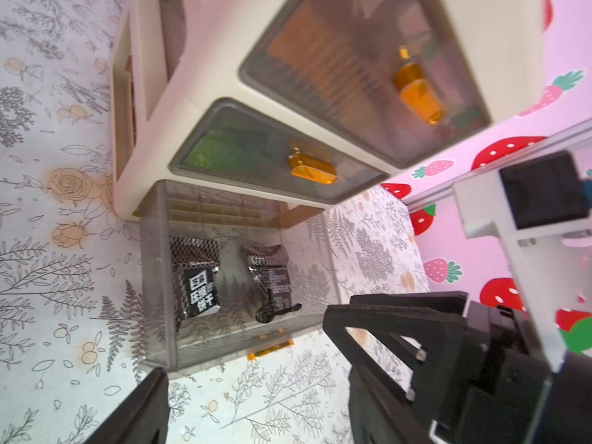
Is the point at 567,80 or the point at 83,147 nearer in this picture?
the point at 83,147

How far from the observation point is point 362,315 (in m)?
0.163

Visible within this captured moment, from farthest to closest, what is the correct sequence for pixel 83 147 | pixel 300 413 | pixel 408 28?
pixel 300 413
pixel 83 147
pixel 408 28

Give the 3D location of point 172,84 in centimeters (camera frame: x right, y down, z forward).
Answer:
(-6.0, -6.2, 11.9)

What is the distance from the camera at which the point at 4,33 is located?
0.592ft

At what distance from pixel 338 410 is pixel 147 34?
0.393 meters

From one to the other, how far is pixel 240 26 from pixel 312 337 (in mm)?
311

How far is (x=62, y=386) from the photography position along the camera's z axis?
13.9cm

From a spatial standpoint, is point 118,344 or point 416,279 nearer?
point 118,344

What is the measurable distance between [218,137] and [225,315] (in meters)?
0.161

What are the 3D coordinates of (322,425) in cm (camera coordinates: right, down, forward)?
(2.9, 21.6, 29.0)

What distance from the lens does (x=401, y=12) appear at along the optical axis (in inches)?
4.56

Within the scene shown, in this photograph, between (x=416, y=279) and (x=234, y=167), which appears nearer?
(x=234, y=167)

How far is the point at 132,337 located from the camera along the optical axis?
17.8cm

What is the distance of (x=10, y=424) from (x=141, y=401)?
0.132 metres

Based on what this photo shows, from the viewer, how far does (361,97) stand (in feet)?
0.478

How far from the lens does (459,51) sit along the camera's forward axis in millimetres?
141

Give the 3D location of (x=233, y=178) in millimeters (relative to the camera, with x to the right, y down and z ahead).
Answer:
(-46, -29, 182)

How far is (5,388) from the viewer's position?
0.399 feet

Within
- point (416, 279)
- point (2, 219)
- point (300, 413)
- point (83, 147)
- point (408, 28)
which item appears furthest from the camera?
point (416, 279)

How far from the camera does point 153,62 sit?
155 millimetres

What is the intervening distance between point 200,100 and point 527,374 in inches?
6.77

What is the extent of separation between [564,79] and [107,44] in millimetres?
744
